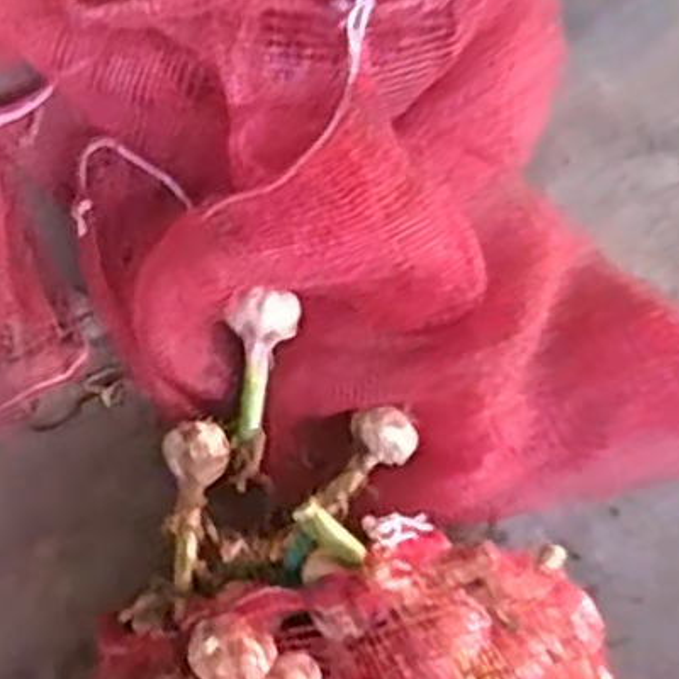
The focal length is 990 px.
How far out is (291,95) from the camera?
0.78 meters

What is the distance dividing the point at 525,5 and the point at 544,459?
0.36 m

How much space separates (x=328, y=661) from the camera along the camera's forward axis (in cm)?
63.0

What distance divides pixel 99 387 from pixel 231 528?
0.16 meters

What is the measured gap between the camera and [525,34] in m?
0.81

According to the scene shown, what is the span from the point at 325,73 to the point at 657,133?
1.051 ft

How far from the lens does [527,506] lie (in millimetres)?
819

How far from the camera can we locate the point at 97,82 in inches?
31.53

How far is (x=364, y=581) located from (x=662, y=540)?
0.32 meters

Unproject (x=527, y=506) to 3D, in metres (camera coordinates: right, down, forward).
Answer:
(0.146, 0.134, 0.819)

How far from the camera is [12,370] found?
77.6 centimetres

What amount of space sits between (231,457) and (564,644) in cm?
27.5

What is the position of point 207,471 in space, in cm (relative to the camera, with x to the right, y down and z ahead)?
(-10.4, 10.2, 76.6)

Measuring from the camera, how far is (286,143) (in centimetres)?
79.2

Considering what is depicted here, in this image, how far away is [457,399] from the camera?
2.533ft

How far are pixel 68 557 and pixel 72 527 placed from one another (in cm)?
2.7

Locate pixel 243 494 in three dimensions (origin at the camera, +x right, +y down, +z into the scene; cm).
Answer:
(-7.8, 12.3, 78.1)

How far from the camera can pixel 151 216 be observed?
836mm
